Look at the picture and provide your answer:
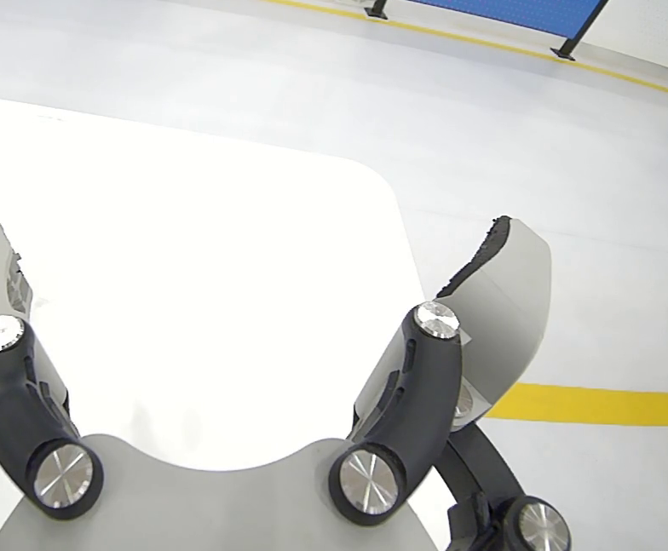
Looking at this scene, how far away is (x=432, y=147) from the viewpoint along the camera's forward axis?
1.82 metres

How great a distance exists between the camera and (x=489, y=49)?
2.79 m

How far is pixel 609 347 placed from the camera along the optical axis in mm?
1517

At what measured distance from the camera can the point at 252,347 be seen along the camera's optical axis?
29.1 cm

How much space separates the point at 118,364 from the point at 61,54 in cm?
175.0

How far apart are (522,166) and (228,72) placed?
1.39 meters

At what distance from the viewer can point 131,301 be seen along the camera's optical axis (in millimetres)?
276

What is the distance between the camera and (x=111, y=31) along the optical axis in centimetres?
155.7

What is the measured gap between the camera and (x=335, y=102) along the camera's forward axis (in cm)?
178.2

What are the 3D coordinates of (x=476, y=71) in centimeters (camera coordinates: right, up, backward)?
(84.3, 119.4, -248.4)

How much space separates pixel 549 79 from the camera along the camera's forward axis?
2.77m

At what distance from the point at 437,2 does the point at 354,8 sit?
22.19 inches

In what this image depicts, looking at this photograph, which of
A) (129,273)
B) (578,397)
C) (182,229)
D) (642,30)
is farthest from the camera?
(642,30)

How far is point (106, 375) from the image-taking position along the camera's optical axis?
0.805 ft

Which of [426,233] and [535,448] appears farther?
[426,233]

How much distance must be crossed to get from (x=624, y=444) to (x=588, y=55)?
10.064ft

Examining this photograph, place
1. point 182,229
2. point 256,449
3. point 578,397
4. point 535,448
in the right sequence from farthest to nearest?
1. point 578,397
2. point 535,448
3. point 182,229
4. point 256,449

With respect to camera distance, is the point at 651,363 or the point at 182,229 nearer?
the point at 182,229

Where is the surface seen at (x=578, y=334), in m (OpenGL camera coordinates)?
(0.749, -0.181, -1.504)

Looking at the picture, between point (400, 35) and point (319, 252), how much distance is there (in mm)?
2621

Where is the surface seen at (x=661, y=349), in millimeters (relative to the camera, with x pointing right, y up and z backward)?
(1064, -241, -1602)

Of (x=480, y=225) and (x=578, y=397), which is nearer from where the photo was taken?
(x=578, y=397)
